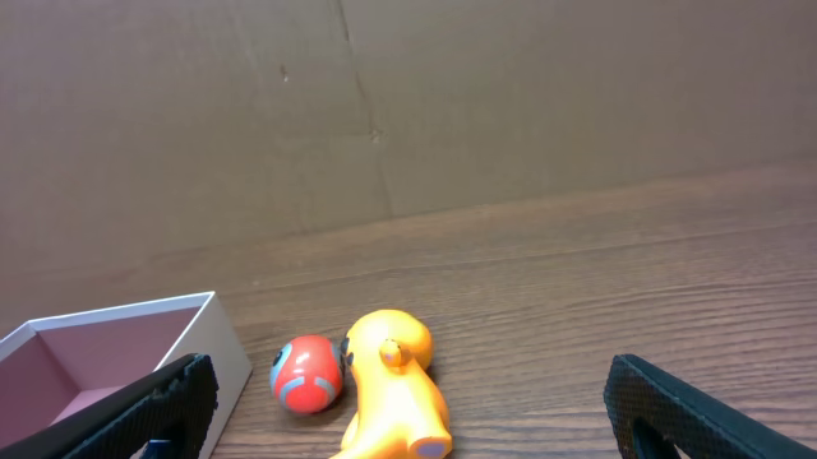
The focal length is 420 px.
Is the gripper's left side, from the camera's view, the side facing the red ball at [308, 365]? Answer: yes
Scanning the gripper left-to-right across the camera view, does it line up with the blue eye at [285, 352] before or after crossing where it is now? Answer: before
If the photo were rotated 360 degrees, which side would the blue eye at [285, 352] end up on, right or left? Answer: left
